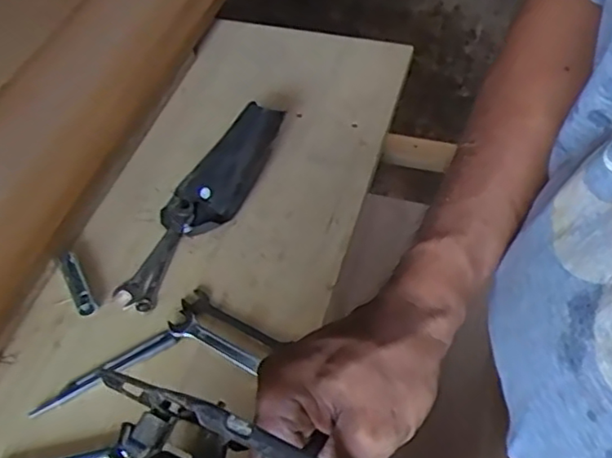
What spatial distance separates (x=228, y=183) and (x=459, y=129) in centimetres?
128.0

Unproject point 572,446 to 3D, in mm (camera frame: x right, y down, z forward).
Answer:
(107, 87, 254)

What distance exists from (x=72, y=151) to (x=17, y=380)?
1.106 feet

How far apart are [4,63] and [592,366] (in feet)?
3.27

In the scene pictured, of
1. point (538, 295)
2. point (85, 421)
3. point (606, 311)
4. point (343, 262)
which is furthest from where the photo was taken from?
point (343, 262)

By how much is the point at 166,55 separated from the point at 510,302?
69.4cm

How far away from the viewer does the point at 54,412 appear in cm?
56.2

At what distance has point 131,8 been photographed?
3.106 ft

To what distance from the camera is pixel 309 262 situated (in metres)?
0.65

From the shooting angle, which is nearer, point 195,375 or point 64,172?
point 195,375

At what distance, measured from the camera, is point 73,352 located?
59.6cm

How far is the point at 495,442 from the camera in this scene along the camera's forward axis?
0.52m

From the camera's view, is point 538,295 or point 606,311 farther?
point 538,295

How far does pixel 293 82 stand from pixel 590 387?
66.0 cm

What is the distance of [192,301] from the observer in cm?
62.3

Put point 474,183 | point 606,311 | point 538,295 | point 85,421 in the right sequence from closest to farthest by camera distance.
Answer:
point 606,311 < point 538,295 < point 474,183 < point 85,421

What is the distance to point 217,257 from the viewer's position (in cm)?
66.1

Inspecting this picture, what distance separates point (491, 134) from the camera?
33.4 cm

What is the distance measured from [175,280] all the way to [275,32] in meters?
0.45

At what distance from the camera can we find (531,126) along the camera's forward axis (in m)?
0.33

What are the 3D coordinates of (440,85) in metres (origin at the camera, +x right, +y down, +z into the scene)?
(0.413, -0.444, 1.949)

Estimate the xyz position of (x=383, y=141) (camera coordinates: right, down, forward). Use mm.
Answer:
(93, -105, 757)

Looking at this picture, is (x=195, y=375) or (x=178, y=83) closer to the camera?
(x=195, y=375)
